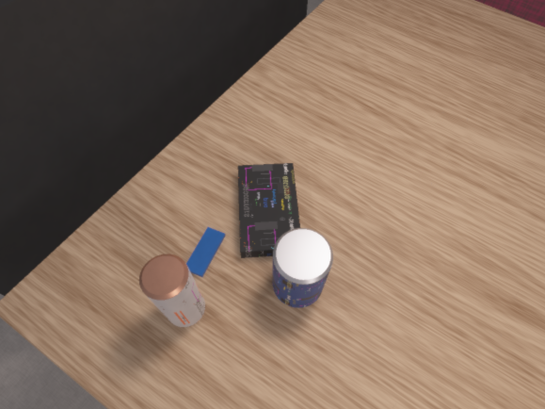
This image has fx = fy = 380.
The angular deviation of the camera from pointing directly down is 31 degrees.
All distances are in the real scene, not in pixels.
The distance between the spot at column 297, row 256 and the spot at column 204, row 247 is 0.177 metres.
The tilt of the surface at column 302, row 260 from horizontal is 0 degrees.
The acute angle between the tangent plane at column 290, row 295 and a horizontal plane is 90 degrees.
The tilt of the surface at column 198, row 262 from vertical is 90 degrees.
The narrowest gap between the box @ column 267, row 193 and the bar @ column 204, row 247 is 0.023 metres.
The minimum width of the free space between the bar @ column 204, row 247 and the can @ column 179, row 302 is 0.022 metres.
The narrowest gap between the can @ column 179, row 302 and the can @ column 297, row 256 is 0.097 metres.
